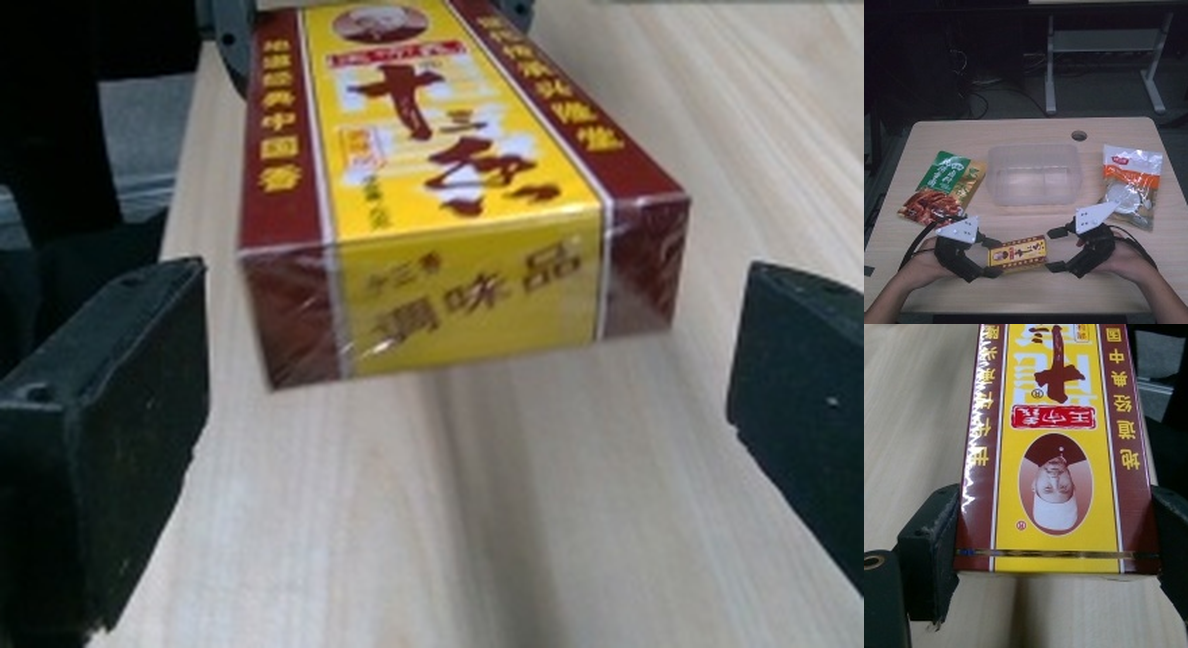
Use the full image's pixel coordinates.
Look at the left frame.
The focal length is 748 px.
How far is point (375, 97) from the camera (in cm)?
13.6
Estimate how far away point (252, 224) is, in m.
0.10
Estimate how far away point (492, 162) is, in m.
0.11
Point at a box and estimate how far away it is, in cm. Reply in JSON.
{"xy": [451, 231], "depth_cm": 9.8}
